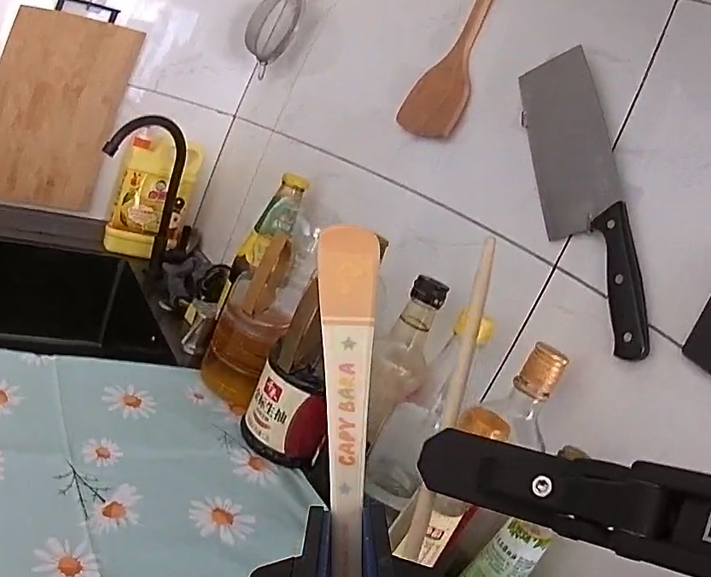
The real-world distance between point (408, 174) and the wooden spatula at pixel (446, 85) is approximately 11.6 centimeters.
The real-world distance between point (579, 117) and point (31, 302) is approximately 93.0 centimeters.
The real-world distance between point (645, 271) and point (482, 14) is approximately 36.5 centimeters.
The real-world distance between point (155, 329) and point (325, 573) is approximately 72.9 centimeters.
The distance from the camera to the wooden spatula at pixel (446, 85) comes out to 57.1 centimeters.
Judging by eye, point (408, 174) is 60.7 centimeters from the camera.
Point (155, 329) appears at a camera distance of 75.4 centimeters.
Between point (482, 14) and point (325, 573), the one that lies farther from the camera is point (482, 14).
